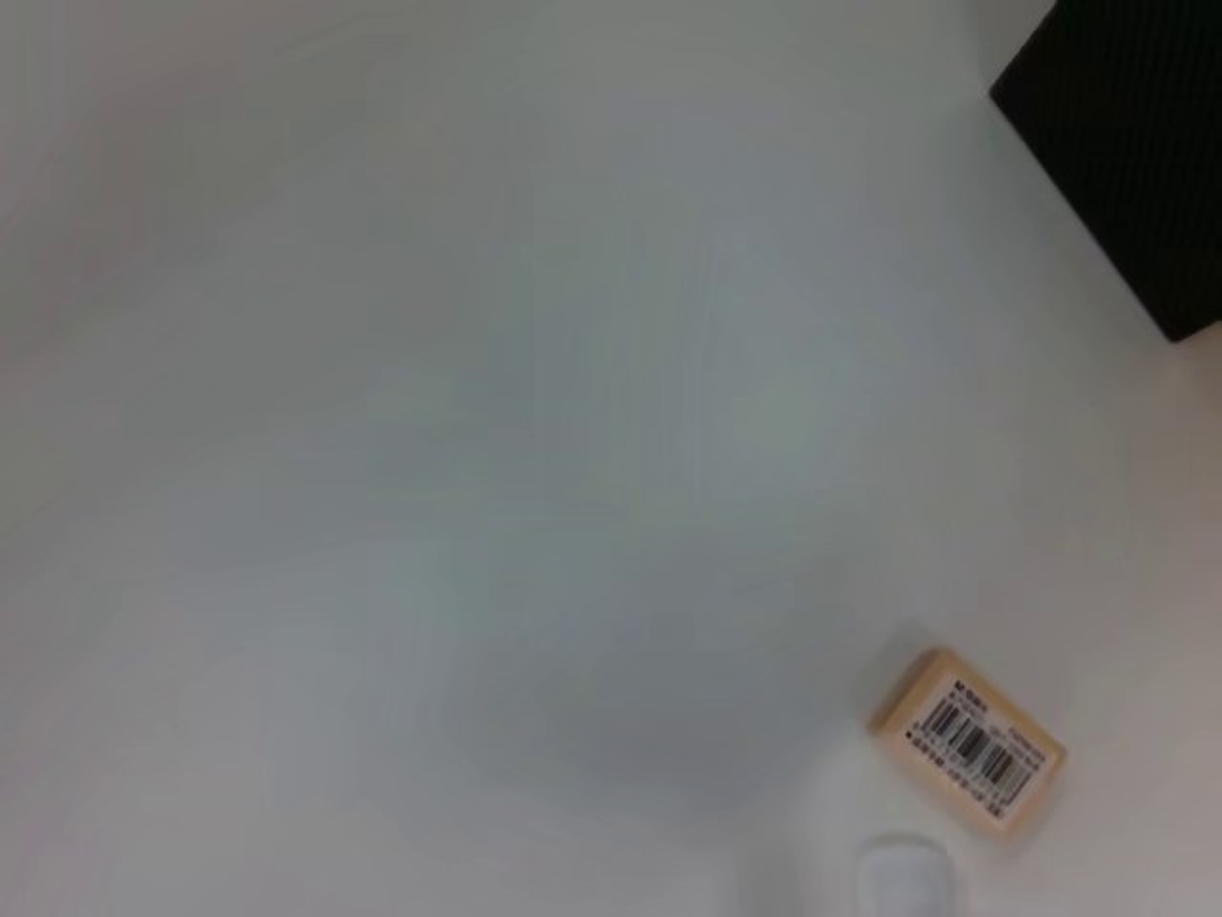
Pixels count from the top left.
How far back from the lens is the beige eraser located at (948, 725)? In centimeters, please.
Close to 23 centimeters.
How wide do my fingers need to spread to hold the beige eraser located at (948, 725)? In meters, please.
Looks like 0.02 meters.
